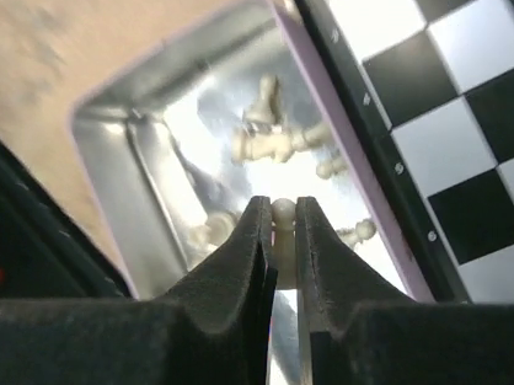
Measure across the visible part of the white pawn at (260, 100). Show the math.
True size ≈ 2.2 cm
Edge pixels: (259, 122), (262, 77)
Size in the image = √((262 − 259)² + (122 − 77)²) = 45 px
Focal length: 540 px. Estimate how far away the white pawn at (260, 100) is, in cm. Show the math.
Distance = focal length × true size / size in the image = 540 × 2.2 / 45 = 26.4 cm
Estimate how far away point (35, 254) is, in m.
0.308
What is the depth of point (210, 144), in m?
0.274
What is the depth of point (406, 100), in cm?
22.7
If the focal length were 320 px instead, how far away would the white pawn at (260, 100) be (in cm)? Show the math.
Distance = focal length × true size / size in the image = 320 × 2.2 / 45 = 15.6 cm
